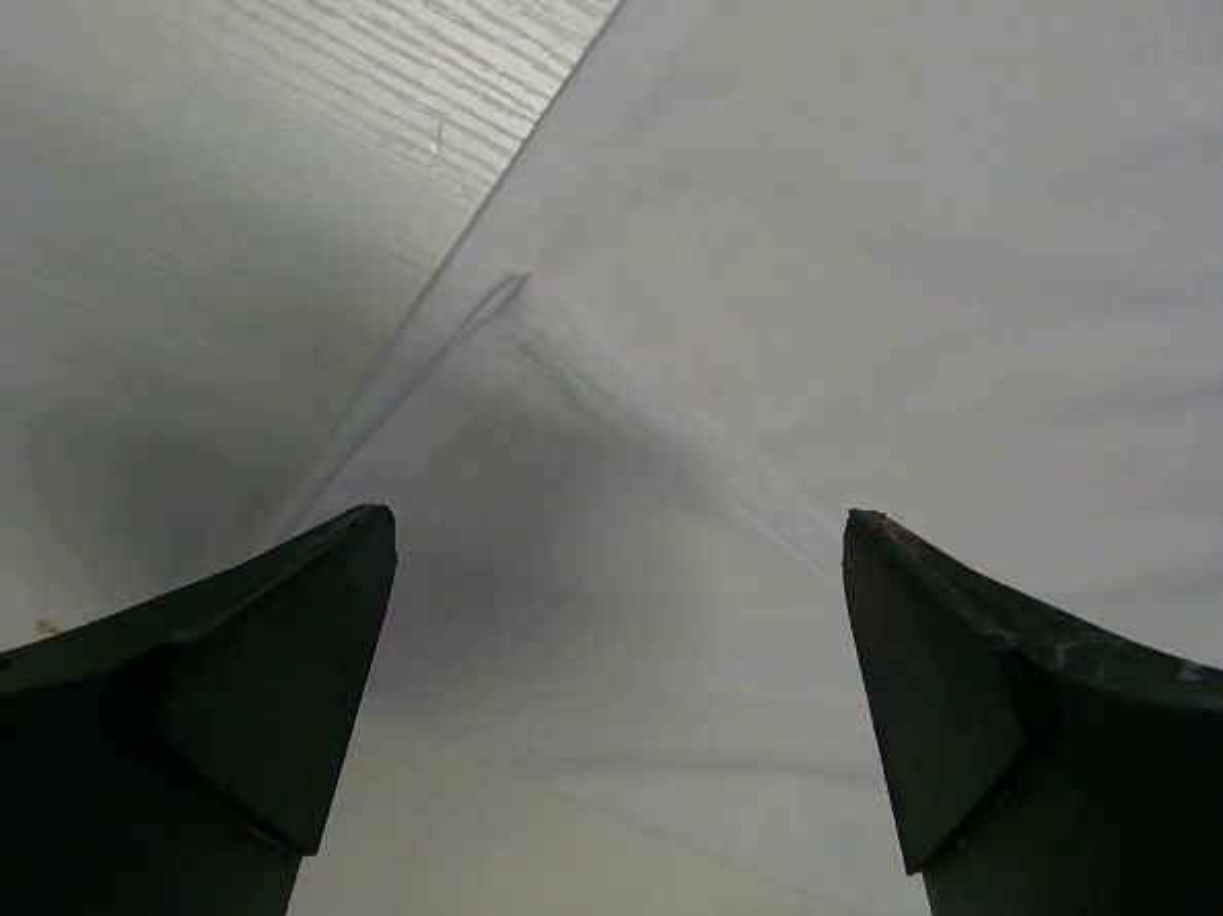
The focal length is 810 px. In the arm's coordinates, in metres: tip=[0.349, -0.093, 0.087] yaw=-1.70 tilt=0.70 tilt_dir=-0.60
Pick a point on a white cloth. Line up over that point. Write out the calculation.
White cloth: at (935, 221)
Where the gripper would land: (529, 431)
Gap right in the picture ≈ 0.119 m
Gap up in the picture ≈ 0.054 m
Picture right, in the arm's axes = (cos(yaw), sin(yaw)) = (cos(-1.70), sin(-1.70)) = (-0.129, -0.992)
Picture up, in the arm's axes = (-sin(yaw), cos(yaw)) = (0.992, -0.129)
Move = gap right · picture right + gap up · picture up = 0.119 · (-0.129, -0.992) + 0.054 · (0.992, -0.129) = (0.038, -0.125) m
New position = tip + move = (0.349, -0.093) + (0.038, -0.125) = (0.387, -0.218) m
Distance to move = √(0.038² + (-0.125)²) = 0.131 m
Lined up before the move (within 0.02 m)? 0.131 ≥ 0.02, so no
